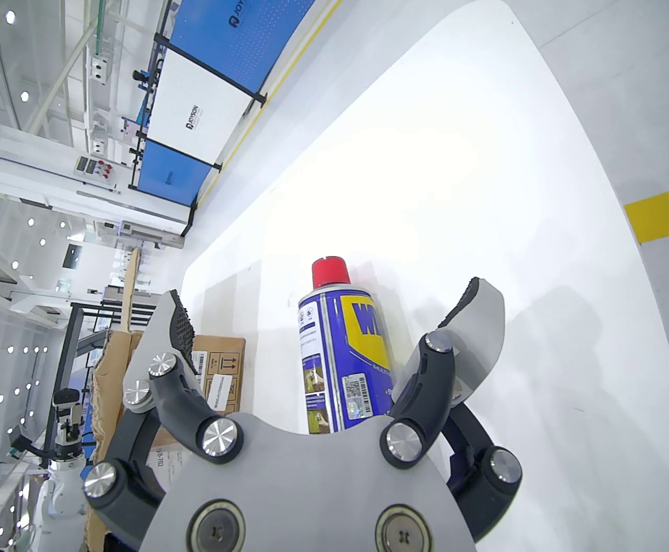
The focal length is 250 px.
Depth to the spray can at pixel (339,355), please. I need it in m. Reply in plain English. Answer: It's roughly 0.17 metres from the lens.
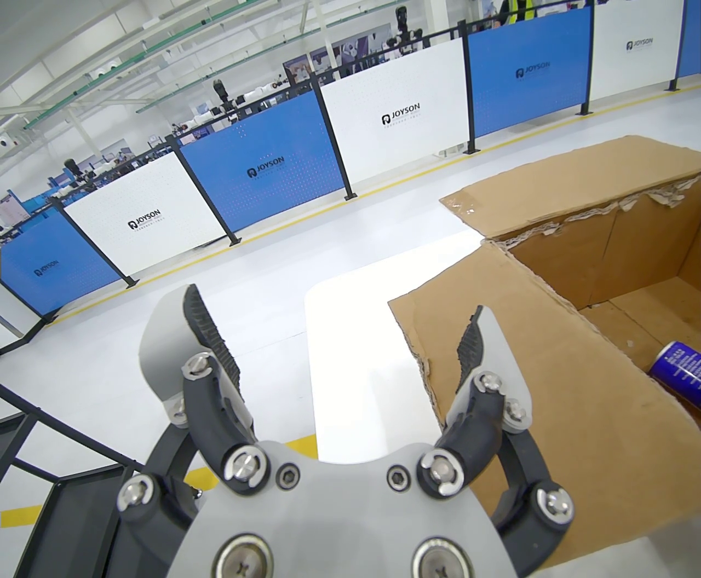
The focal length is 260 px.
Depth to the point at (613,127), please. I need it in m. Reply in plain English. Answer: It's roughly 2.37 metres from the lens.
